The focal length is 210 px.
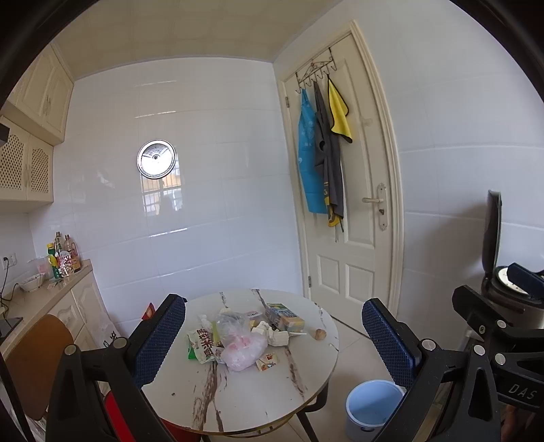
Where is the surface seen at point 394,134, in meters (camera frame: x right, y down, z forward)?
(0.524, -0.446, 0.751)

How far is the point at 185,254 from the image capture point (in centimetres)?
128.8

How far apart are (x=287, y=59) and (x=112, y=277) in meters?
1.934

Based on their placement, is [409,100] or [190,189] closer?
[409,100]

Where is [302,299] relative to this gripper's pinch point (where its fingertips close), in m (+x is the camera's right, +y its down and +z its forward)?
(0.081, 0.144, 0.463)

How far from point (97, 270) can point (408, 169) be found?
176.7cm

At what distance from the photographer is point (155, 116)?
1.059 m

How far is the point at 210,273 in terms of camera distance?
1.382 m

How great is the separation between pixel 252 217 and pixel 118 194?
0.916m

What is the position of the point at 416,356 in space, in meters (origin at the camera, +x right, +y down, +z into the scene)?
(0.059, 0.049, 0.064)

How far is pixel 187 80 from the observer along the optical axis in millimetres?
1103

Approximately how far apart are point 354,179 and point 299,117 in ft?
2.074

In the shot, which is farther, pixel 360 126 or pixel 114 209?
pixel 114 209

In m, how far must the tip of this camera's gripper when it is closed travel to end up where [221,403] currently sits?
0.279

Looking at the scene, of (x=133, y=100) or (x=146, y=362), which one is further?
(x=133, y=100)

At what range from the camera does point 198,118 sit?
3.926 feet

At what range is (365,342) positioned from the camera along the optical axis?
1.138 m

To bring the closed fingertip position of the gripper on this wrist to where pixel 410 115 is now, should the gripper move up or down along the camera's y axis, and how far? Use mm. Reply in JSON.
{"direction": "up", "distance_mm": 534}

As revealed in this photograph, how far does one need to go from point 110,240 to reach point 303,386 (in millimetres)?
1309

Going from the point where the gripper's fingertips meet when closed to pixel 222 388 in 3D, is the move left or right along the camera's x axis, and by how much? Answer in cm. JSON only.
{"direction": "left", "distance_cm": 8.9}

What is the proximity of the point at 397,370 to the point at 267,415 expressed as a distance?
0.265 metres

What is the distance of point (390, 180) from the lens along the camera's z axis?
0.842m

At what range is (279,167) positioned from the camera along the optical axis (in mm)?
1516

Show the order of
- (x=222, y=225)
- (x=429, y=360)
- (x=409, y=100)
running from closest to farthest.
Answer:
(x=429, y=360), (x=409, y=100), (x=222, y=225)

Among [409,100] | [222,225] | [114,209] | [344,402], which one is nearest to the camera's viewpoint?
[409,100]

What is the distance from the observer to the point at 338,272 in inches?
52.81

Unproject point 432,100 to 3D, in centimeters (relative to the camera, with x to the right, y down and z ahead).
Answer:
(61.2, -52.5, 52.6)
